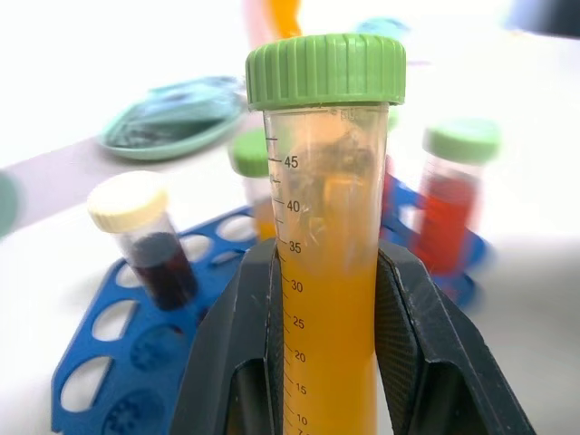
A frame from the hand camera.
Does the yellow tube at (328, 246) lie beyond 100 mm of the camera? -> No.
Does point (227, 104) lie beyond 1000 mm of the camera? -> No.
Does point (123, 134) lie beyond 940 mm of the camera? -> No.
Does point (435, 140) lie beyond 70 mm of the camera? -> Yes.
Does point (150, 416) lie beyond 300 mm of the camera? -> No.
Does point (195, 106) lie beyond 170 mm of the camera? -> Yes.
